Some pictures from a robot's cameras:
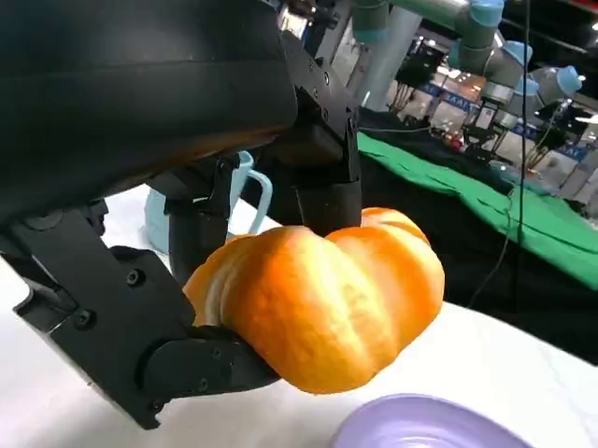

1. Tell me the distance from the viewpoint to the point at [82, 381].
18.6 centimetres.
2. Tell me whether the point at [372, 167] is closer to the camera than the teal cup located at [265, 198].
No.
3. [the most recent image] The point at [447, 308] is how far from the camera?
43.0 centimetres.
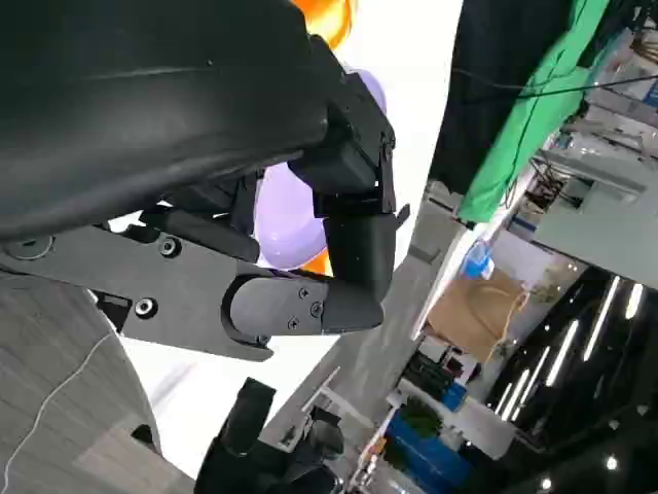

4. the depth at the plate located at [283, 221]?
40.3 centimetres.
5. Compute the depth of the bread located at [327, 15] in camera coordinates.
29.6 centimetres.
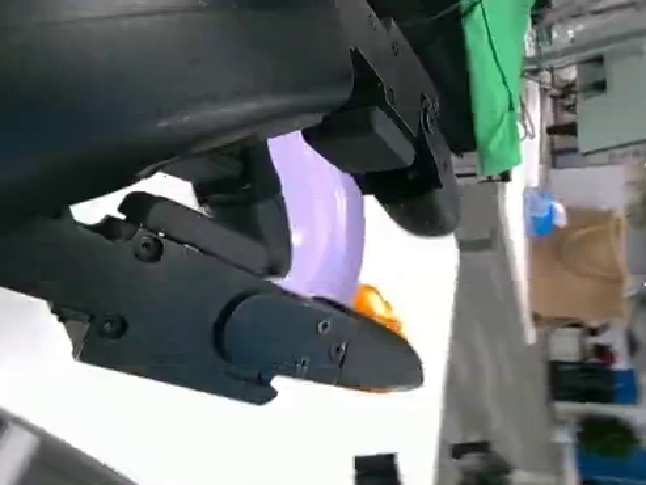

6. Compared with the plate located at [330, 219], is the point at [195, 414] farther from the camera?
No.
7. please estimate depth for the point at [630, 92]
121.9 centimetres.
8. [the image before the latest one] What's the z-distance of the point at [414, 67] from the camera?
47.0 centimetres.
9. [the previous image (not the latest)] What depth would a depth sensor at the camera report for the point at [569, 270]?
572.0 centimetres.
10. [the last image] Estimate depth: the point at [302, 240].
42.6 centimetres.
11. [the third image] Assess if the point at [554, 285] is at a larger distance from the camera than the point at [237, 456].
Yes.
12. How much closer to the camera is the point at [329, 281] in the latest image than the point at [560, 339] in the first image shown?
17.4 centimetres.
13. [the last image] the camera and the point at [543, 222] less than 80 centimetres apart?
No.
